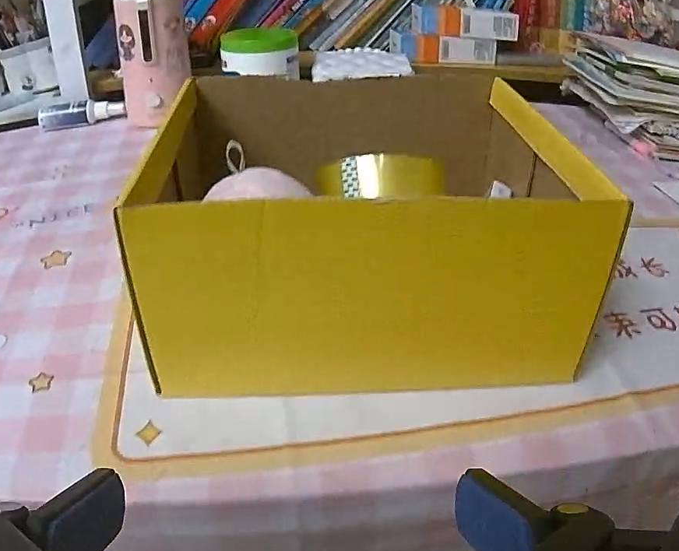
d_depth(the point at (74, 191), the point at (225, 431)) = 24.4cm
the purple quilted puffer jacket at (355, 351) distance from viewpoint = Not visible
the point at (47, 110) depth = 68.6cm
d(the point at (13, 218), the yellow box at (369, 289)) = 39.6cm
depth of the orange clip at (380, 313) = Not in view
